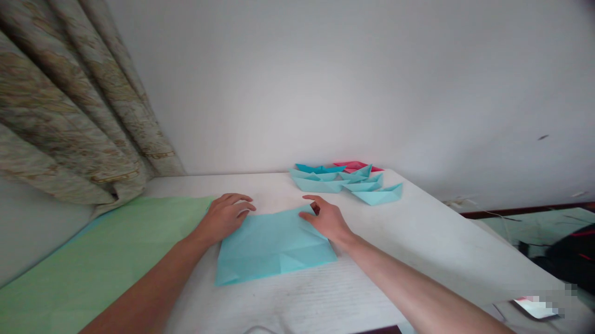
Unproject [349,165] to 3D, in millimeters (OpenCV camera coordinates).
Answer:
(223, 16, 569)

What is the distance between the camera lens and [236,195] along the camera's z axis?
0.334 metres

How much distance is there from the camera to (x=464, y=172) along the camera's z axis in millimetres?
893

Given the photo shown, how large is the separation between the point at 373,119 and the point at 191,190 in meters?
0.796

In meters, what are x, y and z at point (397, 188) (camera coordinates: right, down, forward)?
(0.309, 0.101, 0.426)

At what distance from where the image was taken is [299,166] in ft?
1.830

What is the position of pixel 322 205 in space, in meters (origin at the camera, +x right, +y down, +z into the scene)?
(0.064, 0.126, 0.320)

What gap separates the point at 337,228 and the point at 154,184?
593 mm

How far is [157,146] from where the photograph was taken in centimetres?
39.4

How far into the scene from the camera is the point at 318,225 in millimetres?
296

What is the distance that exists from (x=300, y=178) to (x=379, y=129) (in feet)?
1.599

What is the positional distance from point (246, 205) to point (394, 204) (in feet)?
1.318

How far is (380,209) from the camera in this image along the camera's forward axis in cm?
39.3

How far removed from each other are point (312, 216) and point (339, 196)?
0.530ft

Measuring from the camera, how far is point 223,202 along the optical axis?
0.994ft

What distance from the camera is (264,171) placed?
1.773 ft

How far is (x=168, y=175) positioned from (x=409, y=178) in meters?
1.087

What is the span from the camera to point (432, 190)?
0.920 meters
